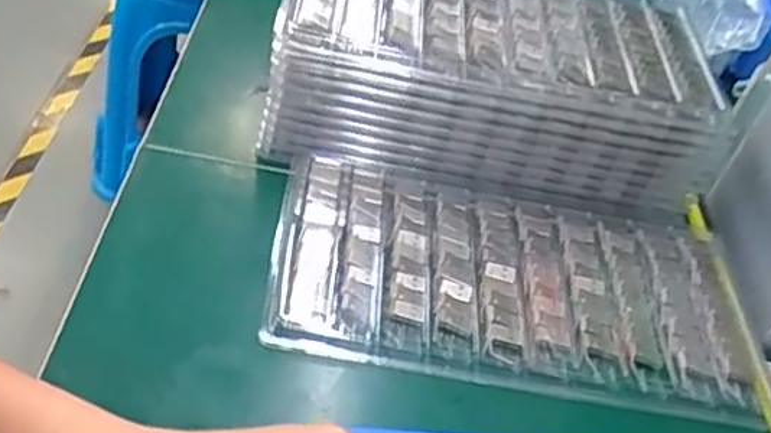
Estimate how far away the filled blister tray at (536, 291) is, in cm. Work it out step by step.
Edge pixels: (269, 266), (744, 348)
Actual size ~ 29.5 cm
Apparent size = sqrt((744 - 269)**2 + (348 - 266)**2) = 482 px
Focal length ~ 830 px
Distance = focal length * actual size / apparent size = 830 * 29.5 / 482 = 50.8 cm
